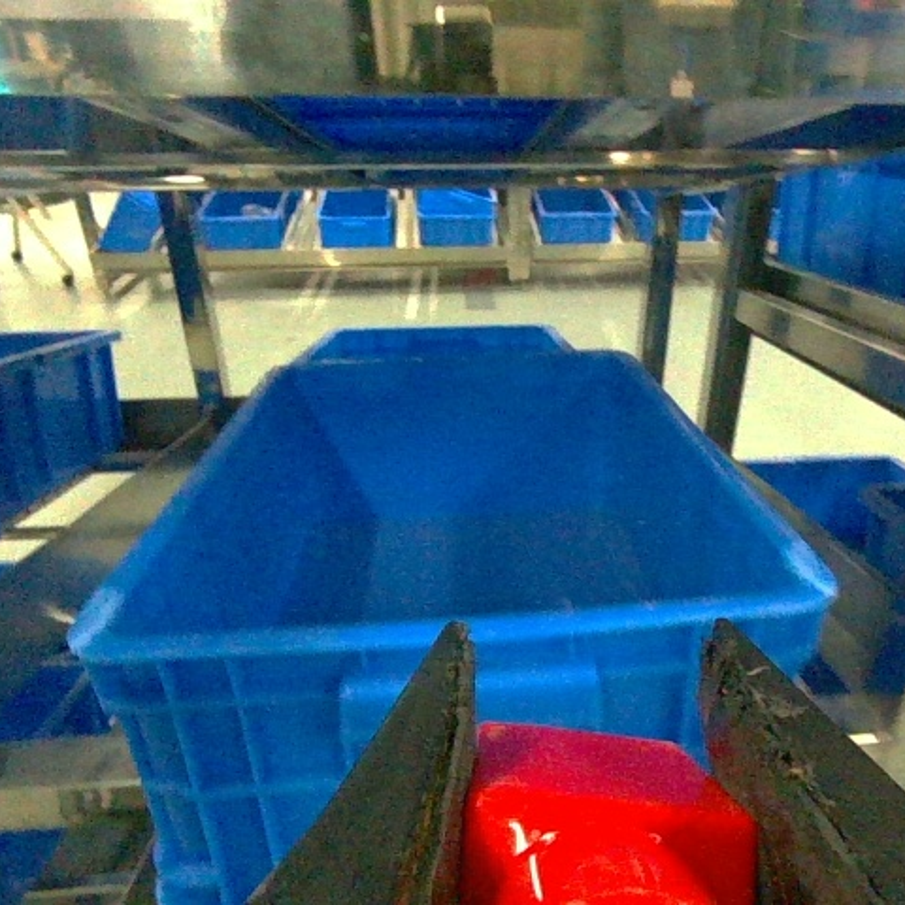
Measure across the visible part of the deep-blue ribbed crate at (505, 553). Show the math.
Physical size: about 34.6 cm
Opposite edges: (88, 677), (747, 483)
Size in the image = sqrt((747 - 88)^2 + (677 - 483)^2) = 687 px
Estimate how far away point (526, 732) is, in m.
0.09
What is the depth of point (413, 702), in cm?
7.8
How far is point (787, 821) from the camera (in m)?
0.07
